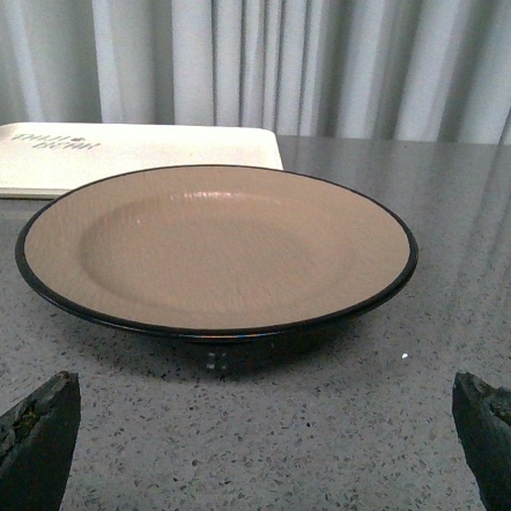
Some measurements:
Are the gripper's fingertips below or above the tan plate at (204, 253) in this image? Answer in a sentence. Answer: In the image, the gripper's fingertips are below the tan plate at (204, 253).
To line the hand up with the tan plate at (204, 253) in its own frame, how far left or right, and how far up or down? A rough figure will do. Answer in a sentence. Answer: The gripper should go 2 centimeters to the left and 6 centimeters down.
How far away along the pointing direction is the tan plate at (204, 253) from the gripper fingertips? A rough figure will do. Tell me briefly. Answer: Still 19 centimeters.
